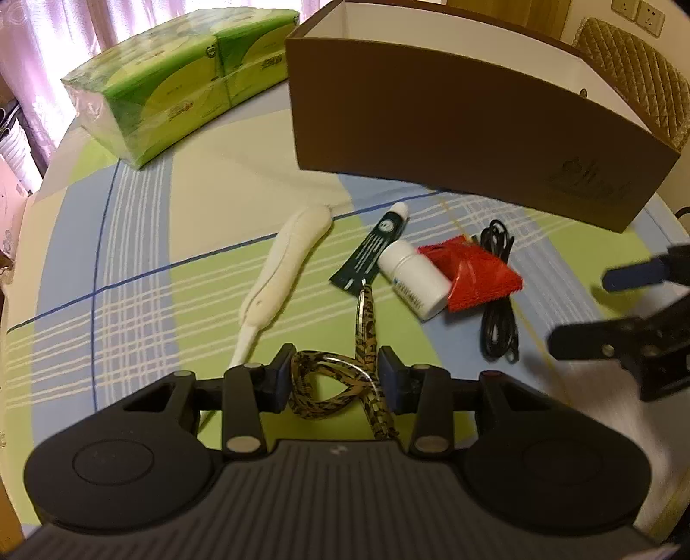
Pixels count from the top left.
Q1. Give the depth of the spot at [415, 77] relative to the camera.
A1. Close to 180 millimetres.

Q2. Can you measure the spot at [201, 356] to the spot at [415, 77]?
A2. They're about 227 millimetres apart.

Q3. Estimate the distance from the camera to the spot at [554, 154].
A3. The spot at [554, 154] sits about 199 millimetres away.

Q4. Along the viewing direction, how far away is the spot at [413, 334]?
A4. Approximately 194 millimetres.

